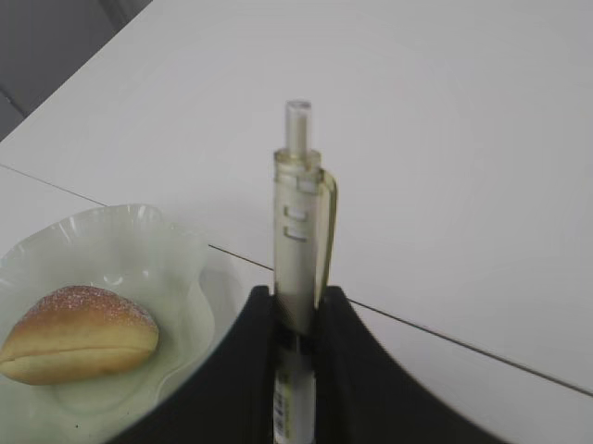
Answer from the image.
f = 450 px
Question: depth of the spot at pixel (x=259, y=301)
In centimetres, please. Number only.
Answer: 10.8

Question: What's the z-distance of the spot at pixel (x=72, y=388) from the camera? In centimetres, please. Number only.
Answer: 34.9

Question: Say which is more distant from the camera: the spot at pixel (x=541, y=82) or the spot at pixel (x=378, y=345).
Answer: spot at pixel (x=541, y=82)

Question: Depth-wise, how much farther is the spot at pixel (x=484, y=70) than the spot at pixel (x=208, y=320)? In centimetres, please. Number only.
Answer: 15.2

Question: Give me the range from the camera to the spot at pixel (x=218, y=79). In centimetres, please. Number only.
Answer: 57.2

